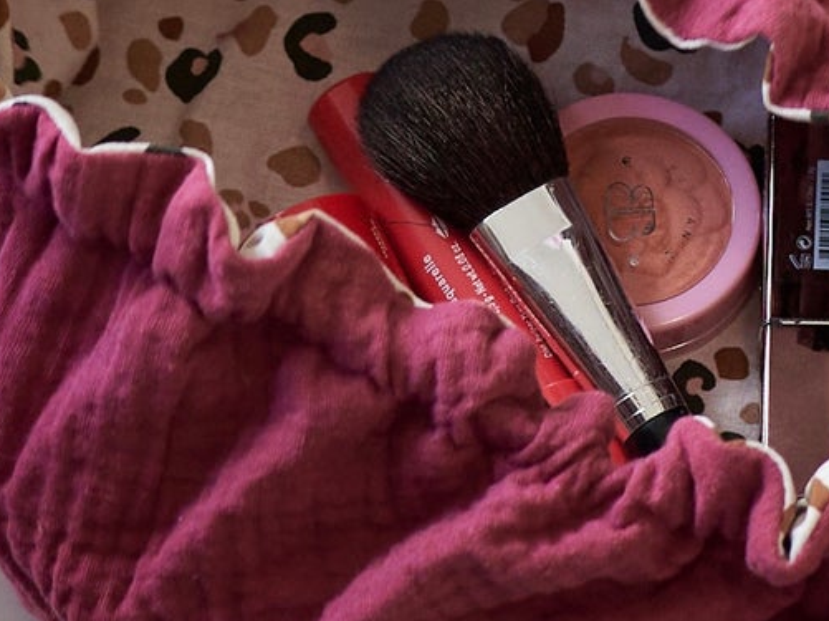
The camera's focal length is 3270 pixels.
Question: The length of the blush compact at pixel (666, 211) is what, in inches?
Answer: Maybe 2.0 inches.

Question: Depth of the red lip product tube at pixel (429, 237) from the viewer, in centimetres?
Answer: Depth: 64.6 centimetres.

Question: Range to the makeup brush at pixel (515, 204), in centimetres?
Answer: Looks like 63.8 centimetres.

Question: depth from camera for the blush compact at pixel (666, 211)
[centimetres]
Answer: Somewhere near 66.1 centimetres.

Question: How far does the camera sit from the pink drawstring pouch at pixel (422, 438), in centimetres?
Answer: The depth is 59.9 centimetres.

